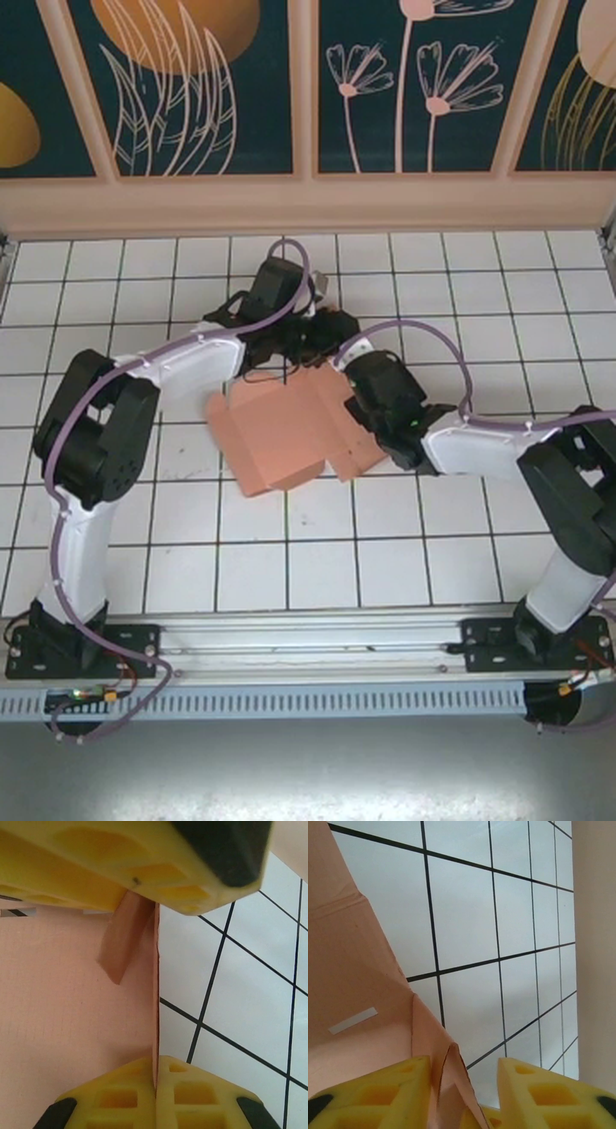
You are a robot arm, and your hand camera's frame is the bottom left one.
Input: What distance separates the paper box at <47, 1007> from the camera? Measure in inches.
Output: 5.2 inches
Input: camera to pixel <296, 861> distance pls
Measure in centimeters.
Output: 38.3 centimeters
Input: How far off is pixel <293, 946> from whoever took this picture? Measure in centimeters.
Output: 30.3 centimeters
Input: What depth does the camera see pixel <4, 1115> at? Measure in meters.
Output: 0.113 meters
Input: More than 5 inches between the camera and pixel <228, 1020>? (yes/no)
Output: yes
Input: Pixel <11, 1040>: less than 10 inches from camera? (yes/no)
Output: yes
